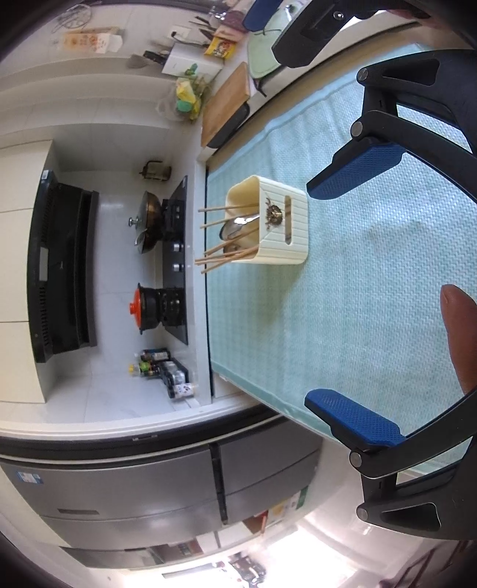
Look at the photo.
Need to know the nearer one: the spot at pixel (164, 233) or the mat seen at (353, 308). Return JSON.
{"value": "mat seen at (353, 308)"}

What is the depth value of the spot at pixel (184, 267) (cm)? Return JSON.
{"value_cm": 91.1}

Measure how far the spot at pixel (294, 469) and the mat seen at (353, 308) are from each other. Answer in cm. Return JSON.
{"value_cm": 132.0}

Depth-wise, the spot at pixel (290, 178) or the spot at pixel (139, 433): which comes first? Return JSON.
{"value": "spot at pixel (290, 178)"}

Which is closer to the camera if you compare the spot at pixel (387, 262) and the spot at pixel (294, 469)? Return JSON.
{"value": "spot at pixel (387, 262)"}

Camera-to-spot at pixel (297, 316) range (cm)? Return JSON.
{"value_cm": 47.4}

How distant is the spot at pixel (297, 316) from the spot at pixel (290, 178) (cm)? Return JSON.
{"value_cm": 31.6}

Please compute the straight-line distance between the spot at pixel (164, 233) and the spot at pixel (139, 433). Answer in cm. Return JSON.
{"value_cm": 88.5}

